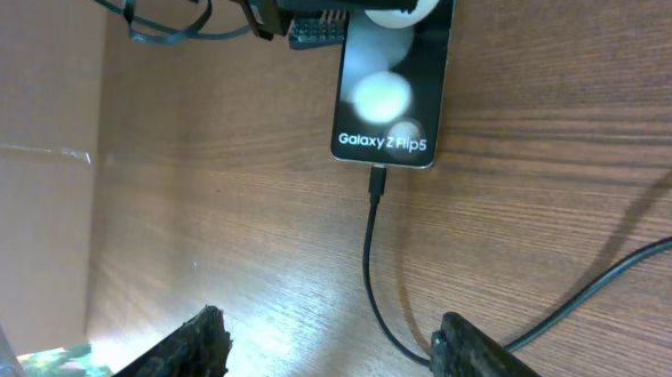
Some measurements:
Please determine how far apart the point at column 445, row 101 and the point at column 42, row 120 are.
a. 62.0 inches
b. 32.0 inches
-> b
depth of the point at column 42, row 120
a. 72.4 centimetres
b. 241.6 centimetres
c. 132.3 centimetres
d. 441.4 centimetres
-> a
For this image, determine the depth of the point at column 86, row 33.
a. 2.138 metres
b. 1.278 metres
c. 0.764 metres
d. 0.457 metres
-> c
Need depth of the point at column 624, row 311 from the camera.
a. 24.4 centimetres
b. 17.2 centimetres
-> b
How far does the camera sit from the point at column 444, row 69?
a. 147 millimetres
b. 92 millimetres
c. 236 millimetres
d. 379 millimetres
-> c
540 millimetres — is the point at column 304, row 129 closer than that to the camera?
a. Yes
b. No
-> a
